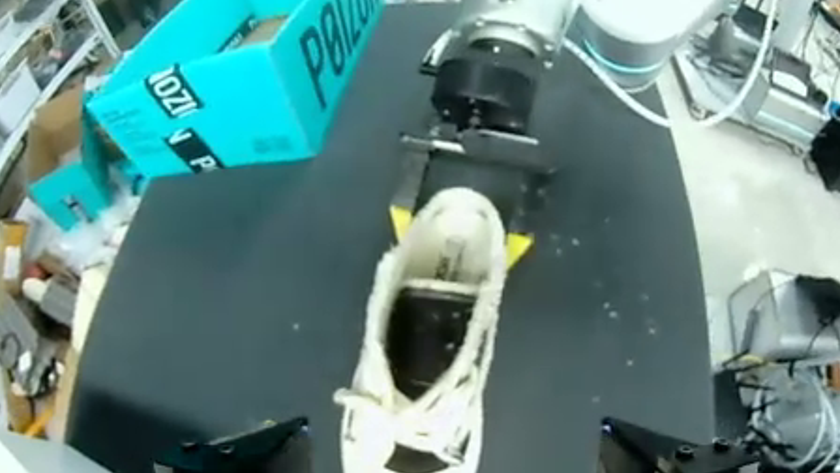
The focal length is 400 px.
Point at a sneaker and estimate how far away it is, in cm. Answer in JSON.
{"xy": [415, 398], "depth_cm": 23.8}
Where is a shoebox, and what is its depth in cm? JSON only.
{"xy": [237, 81], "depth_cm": 29.6}
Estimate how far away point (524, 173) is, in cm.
31.7
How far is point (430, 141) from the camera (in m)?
0.321
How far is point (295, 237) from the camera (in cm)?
36.7
